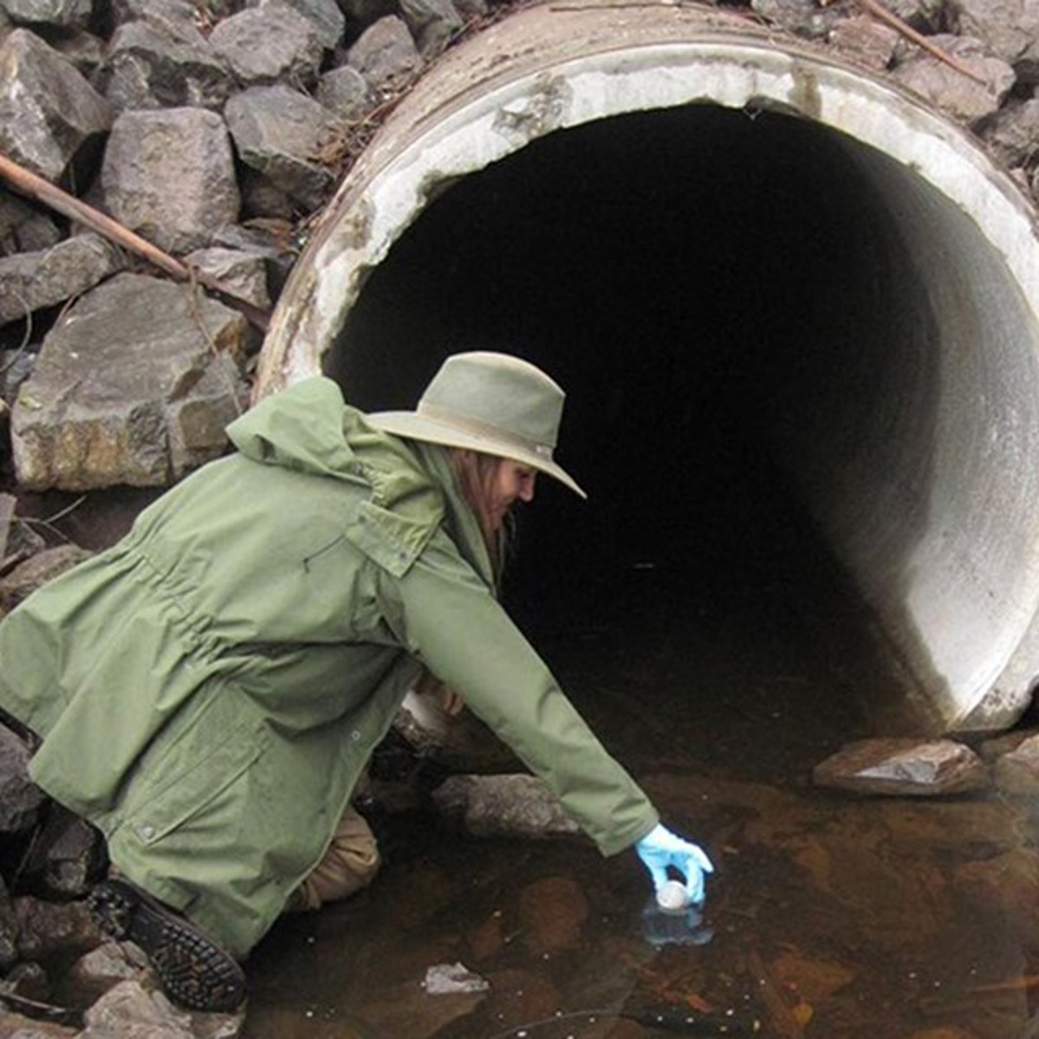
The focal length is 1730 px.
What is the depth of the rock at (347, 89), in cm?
620.3
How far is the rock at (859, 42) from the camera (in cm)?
623.8
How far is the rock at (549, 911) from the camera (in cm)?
427.7
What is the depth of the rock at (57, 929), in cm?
405.5
